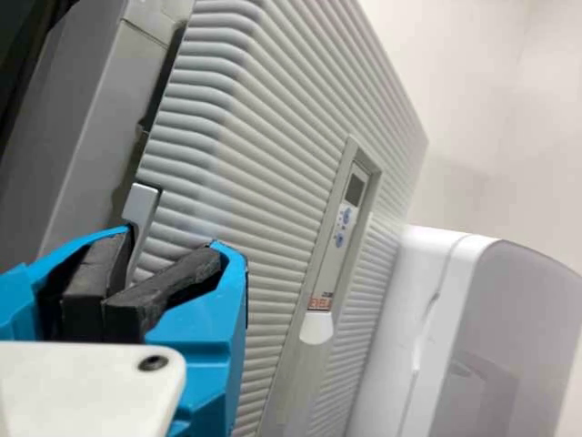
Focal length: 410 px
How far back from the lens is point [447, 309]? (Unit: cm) Point [447, 309] sits about 35.7 cm away.
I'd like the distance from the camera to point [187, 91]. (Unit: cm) Around 17.2 cm.
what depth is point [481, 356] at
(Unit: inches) 14.2 in from the camera.
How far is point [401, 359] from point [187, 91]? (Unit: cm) roughly 31.3 cm
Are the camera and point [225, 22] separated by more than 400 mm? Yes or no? no
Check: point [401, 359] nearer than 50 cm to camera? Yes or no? yes
